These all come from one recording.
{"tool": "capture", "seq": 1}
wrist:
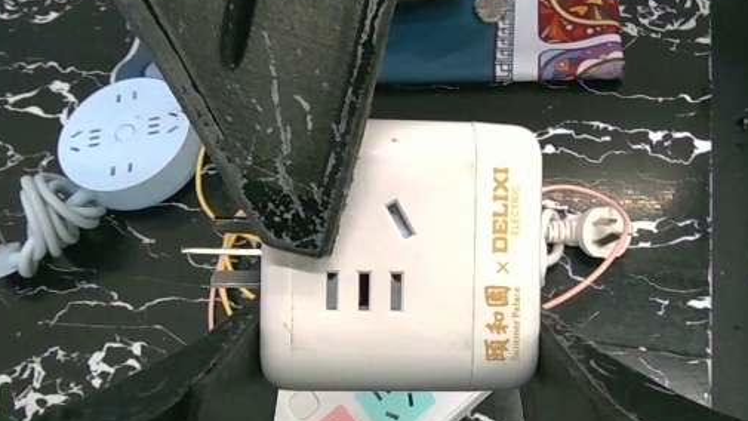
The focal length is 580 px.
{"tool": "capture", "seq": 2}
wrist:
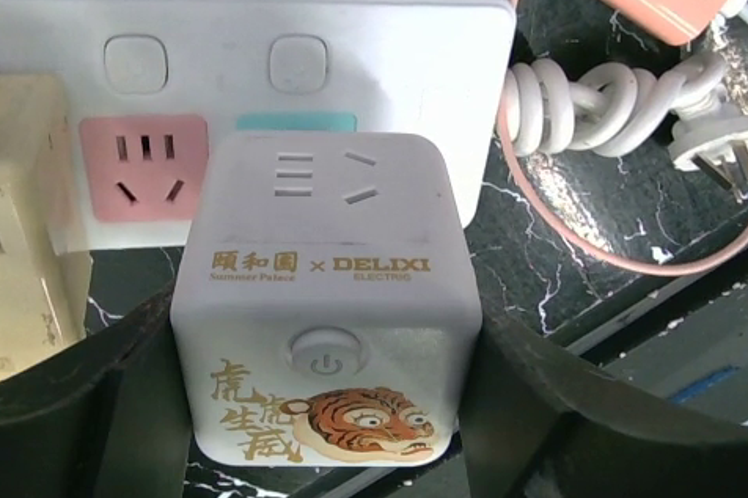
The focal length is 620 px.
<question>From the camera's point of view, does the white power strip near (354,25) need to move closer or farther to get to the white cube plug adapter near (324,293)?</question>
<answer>Closer</answer>
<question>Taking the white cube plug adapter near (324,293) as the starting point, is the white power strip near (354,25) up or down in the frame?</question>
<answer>Up</answer>
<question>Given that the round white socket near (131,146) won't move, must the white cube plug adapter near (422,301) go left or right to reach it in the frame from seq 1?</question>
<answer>Left</answer>
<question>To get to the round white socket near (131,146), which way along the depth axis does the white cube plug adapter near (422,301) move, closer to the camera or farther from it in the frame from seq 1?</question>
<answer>Farther</answer>
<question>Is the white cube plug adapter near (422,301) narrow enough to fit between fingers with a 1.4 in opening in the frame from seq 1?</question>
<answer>No</answer>
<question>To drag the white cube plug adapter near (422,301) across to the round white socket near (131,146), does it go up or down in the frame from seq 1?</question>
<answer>Up</answer>
